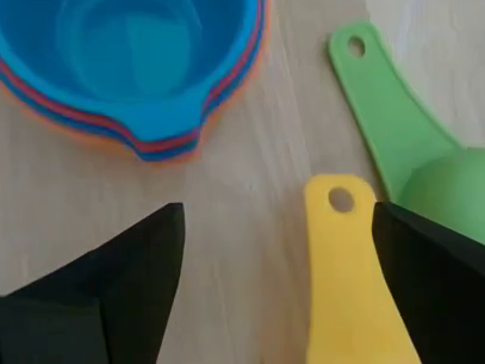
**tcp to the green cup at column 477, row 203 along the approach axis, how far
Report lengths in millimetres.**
Around 29mm forward.

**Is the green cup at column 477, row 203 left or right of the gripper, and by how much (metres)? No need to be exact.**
My estimate is 0.08m right.

